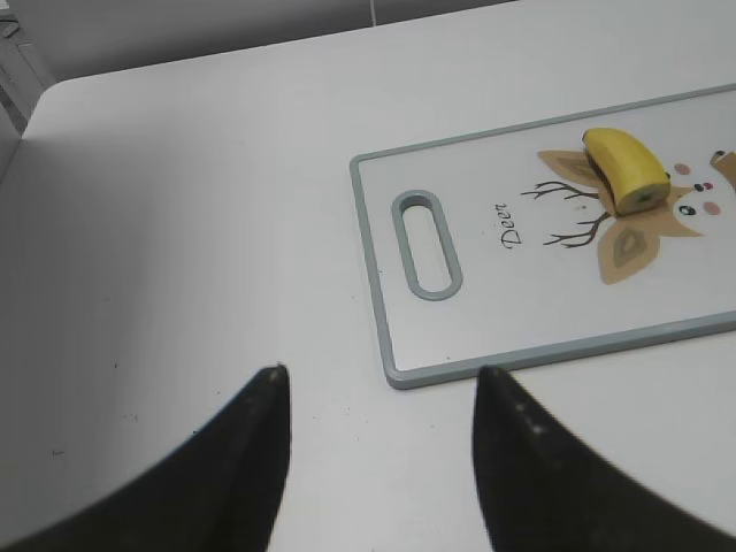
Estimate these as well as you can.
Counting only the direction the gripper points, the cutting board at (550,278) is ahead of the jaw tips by 26 centimetres.
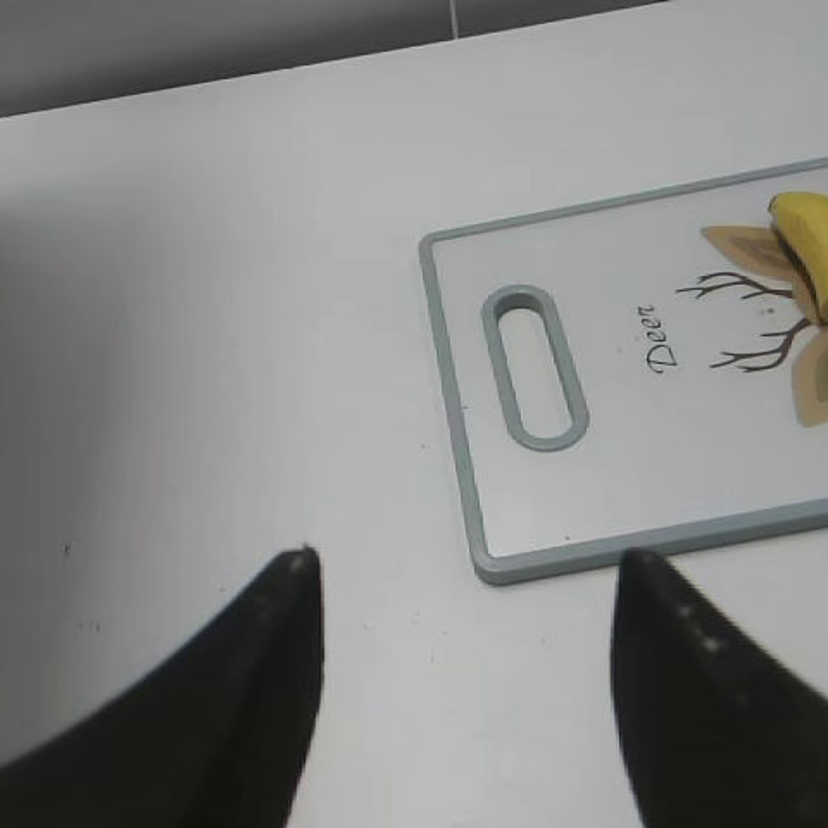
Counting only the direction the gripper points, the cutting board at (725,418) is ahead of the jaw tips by 26 centimetres.
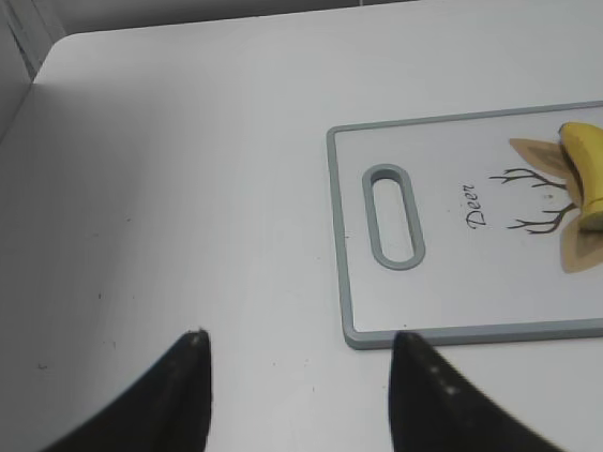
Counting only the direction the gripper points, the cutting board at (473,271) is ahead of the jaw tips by 25 centimetres.
